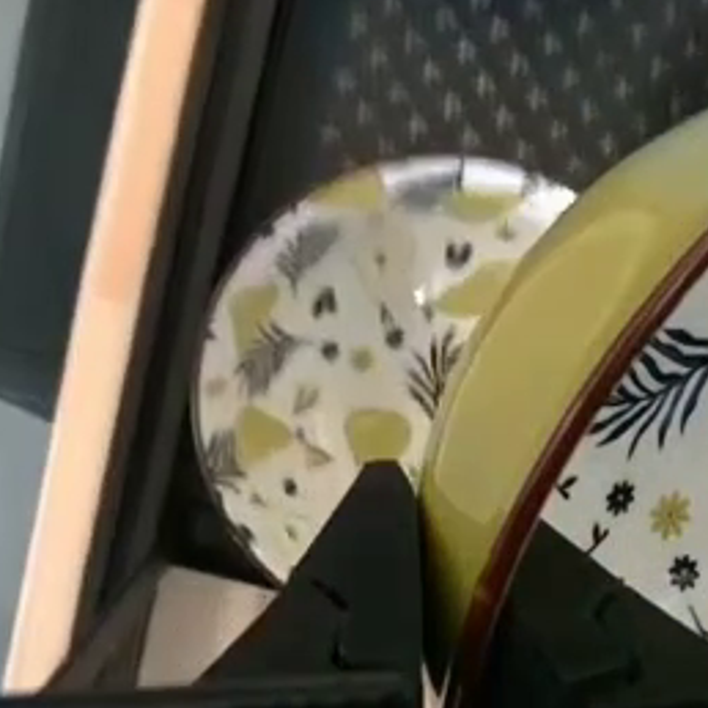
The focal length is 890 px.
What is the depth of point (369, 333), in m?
0.25
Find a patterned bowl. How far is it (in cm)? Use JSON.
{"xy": [363, 286], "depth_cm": 24.8}
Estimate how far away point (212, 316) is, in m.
0.21
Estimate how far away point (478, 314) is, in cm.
25.2
